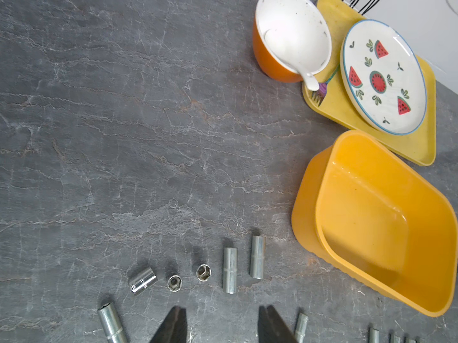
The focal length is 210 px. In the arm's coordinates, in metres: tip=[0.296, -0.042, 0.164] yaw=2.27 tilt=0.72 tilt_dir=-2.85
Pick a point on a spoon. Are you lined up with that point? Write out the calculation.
Spoon: pixel (275, 40)
Going straight down, the gripper lands at: (174, 267)
Offset right in the image ≈ 0.136 m
Offset up in the image ≈ 0.301 m
Image right, in the arm's axes = (cos(yaw), sin(yaw)) = (cos(2.27), sin(2.27)) = (-0.644, 0.765)
Image up, in the arm's axes = (-sin(yaw), cos(yaw)) = (-0.765, -0.644)
Move = offset right × image right + offset up × image up = 0.136 × (-0.644, 0.765) + 0.301 × (-0.765, -0.644) = (-0.318, -0.090) m
Target = tip + move = (0.296, -0.042) + (-0.318, -0.090) = (-0.022, -0.132) m
Distance to move = √((-0.318)² + (-0.090)²) = 0.330 m
Lined up (within 0.02 m)? 0.330 ≥ 0.02, so no
